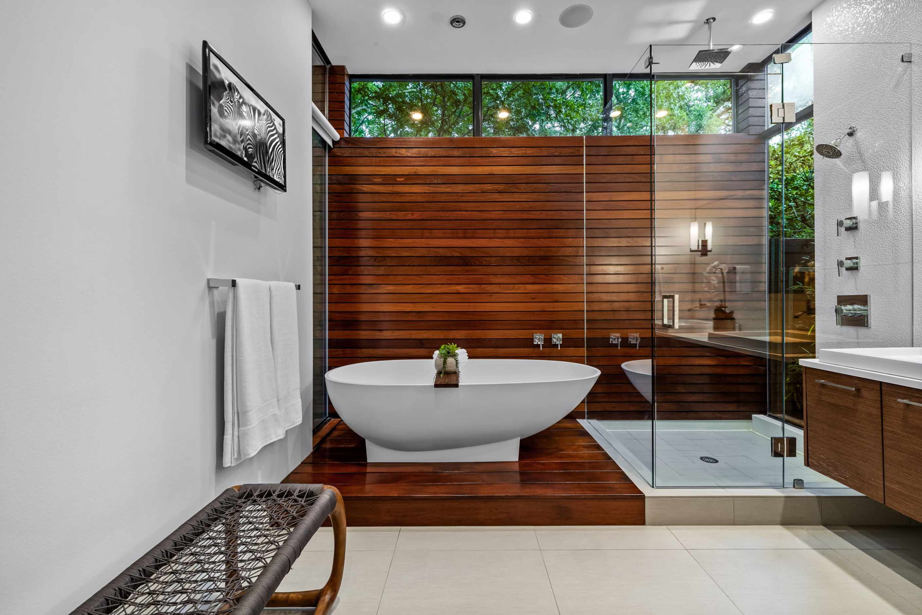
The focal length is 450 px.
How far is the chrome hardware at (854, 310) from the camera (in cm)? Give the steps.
Endpoints: (835, 310), (868, 310)
Actual size ≈ 18.9 cm
Size in the image = 868 - 835 = 33 px
Distance from the camera = focal length × actual size / size in the image = 450 × 18.9 / 33 = 257.7 cm
